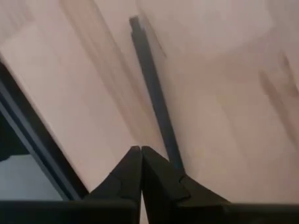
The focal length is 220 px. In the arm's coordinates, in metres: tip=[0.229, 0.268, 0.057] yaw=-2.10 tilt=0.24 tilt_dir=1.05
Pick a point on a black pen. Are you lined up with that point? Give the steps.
Black pen: pixel (153, 89)
Spot straight below the gripper: (154, 113)
Gap right in the image: about -0.002 m
Gap up in the image: about 0.019 m
Image right, in the arm's axes = (cos(yaw), sin(yaw)) = (cos(-2.10), sin(-2.10)) = (-0.505, -0.863)
Image up, in the arm's axes = (-sin(yaw), cos(yaw)) = (0.863, -0.505)
Move = gap right * image right + gap up * image up = -0.002 * (-0.505, -0.863) + 0.019 * (0.863, -0.505) = (0.017, -0.008) m
New position = tip + move = (0.229, 0.268) + (0.017, -0.008) = (0.246, 0.260) m
Distance to move = sqrt(0.017^2 + (-0.008)^2) = 0.019 m
Lined up (within 0.02 m)? 0.019 < 0.02, so yes
